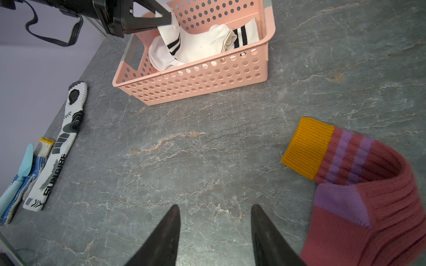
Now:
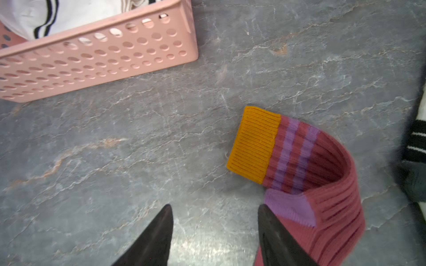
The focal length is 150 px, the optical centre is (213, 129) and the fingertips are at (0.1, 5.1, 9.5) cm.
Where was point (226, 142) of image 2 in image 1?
[281, 144]
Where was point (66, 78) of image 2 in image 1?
[174, 91]
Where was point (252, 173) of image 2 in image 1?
[304, 169]
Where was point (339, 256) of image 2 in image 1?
[398, 262]
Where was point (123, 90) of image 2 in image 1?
[208, 101]
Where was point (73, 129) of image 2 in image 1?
[172, 123]
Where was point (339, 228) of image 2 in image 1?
[398, 232]
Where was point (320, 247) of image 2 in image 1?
[375, 249]
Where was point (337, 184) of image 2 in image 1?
[390, 180]
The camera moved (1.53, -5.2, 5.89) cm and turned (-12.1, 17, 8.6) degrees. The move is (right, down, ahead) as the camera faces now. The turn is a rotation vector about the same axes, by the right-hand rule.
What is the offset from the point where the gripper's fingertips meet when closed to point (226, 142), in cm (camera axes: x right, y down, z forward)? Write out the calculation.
Same point in image 1: (281, 144)
Lens distortion: small
Without the rotation = (281, 144) rotated by (12.1, -17, -8.6) degrees = (232, 106)
Parallax in y = 106 - 142 = -36 px
Pixels from centre = 106 - 129 = -23 px
Depth = (focal length · move down - pixels from centre · move ahead) / parallax = (150 · (-5.2) - (-23) · 5.89) / (-36) = (-780 - (-135.47)) / (-36) = -644.53 / (-36) = 17.9 cm
Right of the camera = (x - centre x) · depth / focal length = (226 - 213) · 17.9 / 150 = 1.6 cm
Down from the camera = (y - centre y) · depth / focal length = (142 - 129) · 17.9 / 150 = 1.6 cm
Offset = (right, down, depth) - fingertips = (1.6, 1.6, 17.9) - (0.1, 5.1, 9.5) = (1.5, -3.5, 8.4) cm
Between the fingers? no
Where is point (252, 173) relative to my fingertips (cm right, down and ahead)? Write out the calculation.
Same point in image 1: (304, 169)
Lens distortion: small
Without the rotation = (304, 169) rotated by (12.1, -17, -8.6) degrees = (252, 125)
Parallax in y = 125 - 173 = -48 px
Pixels from centre = 125 - 129 = -4 px
Depth = (focal length · move down - pixels from centre · move ahead) / parallax = (150 · (-5.2) - (-4) · 5.89) / (-48) = (-780 - (-23.56)) / (-48) = -756.44 / (-48) = 15.8 cm
Right of the camera ≈ 4.1 cm
Down from the camera ≈ 4.4 cm
Offset = (right, down, depth) - fingertips = (4.1, 4.4, 15.8) - (0.1, 5.1, 9.5) = (4.0, -0.7, 6.3) cm
Between the fingers? no
